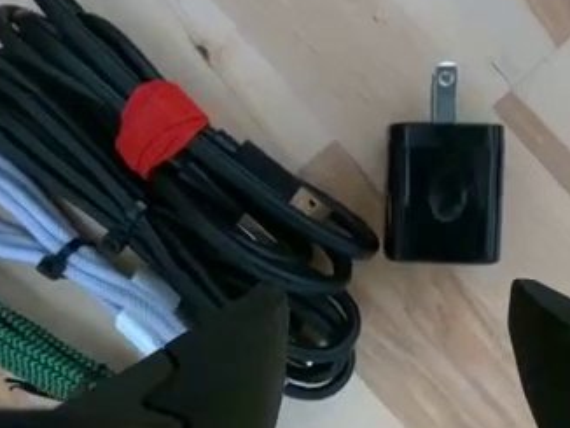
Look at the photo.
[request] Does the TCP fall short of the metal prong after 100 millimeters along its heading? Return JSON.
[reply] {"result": false}
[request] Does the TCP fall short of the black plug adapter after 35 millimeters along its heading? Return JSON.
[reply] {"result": true}
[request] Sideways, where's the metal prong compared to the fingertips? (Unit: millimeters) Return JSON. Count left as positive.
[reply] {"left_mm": -16}
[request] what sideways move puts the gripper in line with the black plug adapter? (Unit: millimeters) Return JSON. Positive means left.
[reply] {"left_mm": -14}
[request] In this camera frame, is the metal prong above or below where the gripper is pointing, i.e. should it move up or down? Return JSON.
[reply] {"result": "up"}
